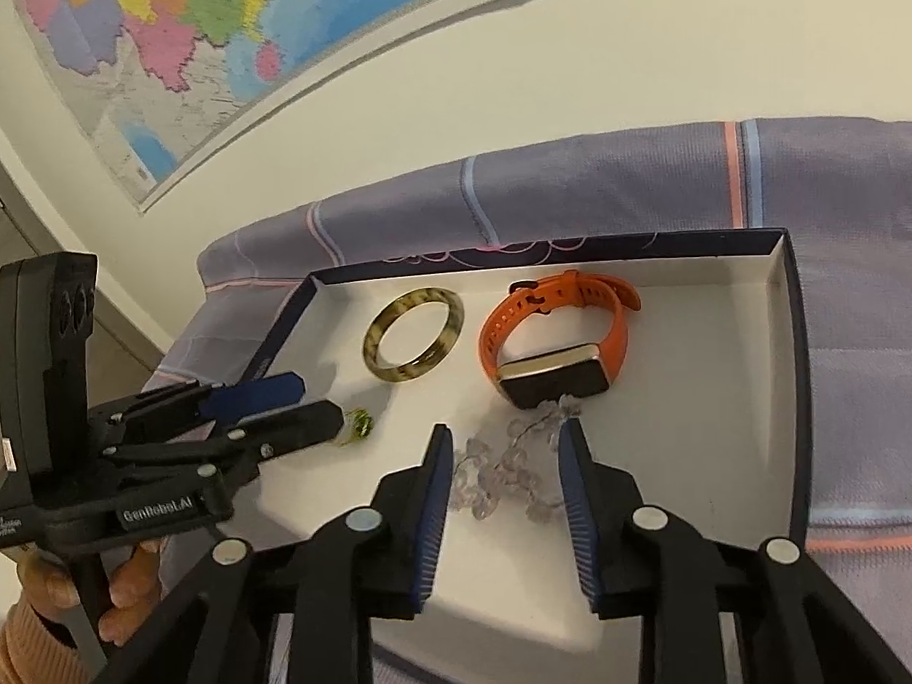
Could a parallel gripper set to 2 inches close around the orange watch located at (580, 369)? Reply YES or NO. NO
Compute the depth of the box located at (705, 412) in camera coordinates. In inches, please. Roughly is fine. about 6 inches
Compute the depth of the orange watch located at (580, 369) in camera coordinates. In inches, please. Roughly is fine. about 7 inches
